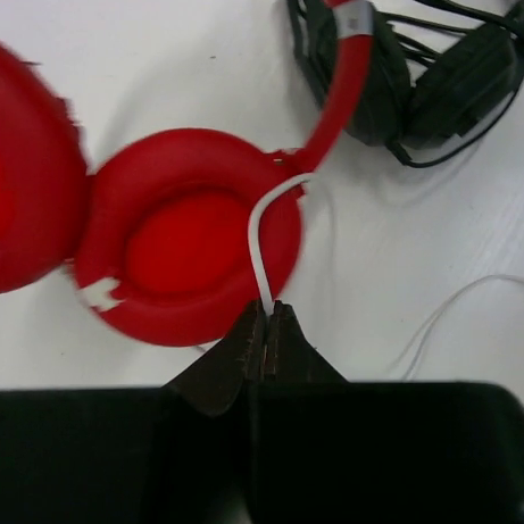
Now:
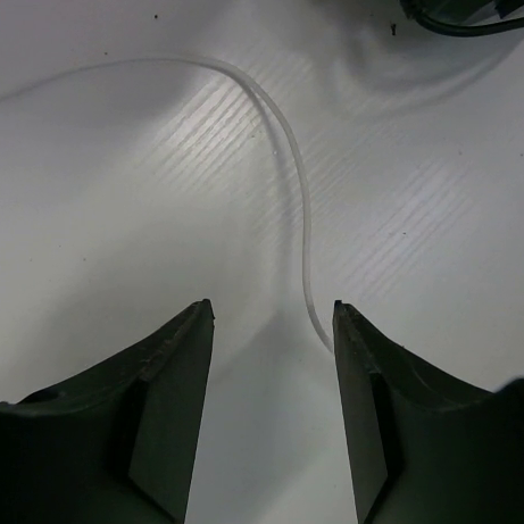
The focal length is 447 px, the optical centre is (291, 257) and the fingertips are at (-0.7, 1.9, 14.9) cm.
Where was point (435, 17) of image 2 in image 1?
[417, 160]
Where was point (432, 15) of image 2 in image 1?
[415, 160]
